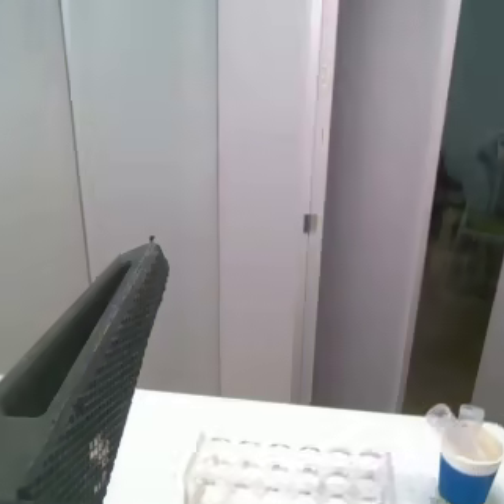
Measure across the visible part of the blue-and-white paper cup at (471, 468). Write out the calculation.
Actual span ≈ 6.6 cm
Edge pixels: (439, 465), (497, 471)
Span in the image = √((497 − 439)² + (471 − 465)²) = 58 px
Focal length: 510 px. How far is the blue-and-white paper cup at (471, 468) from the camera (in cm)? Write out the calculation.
Distance from the camera = focal length × actual span ÷ span in the image = 510 × 6.6 ÷ 58 = 58.0 cm
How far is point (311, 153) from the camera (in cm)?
108.9
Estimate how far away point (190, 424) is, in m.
0.747
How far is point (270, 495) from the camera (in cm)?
59.3
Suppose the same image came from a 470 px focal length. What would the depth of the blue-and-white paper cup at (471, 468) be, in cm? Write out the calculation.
Distance from the camera = focal length × actual span ÷ span in the image = 470 × 6.6 ÷ 58 = 53.5 cm
